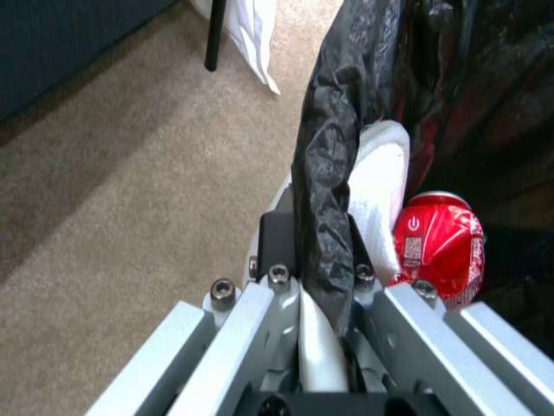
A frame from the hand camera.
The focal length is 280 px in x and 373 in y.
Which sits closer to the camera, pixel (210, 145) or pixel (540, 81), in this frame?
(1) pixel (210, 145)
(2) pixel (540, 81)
(2)
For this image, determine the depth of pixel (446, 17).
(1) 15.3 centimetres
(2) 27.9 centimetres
(1)
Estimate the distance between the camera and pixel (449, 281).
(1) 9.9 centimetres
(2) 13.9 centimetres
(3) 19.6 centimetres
(3)
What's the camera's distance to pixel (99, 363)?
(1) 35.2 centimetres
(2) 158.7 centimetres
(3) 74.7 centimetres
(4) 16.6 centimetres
(1)
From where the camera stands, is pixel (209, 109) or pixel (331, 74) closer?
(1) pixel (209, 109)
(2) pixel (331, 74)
(2)
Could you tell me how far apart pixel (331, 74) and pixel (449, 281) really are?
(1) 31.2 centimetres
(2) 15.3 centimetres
(2)
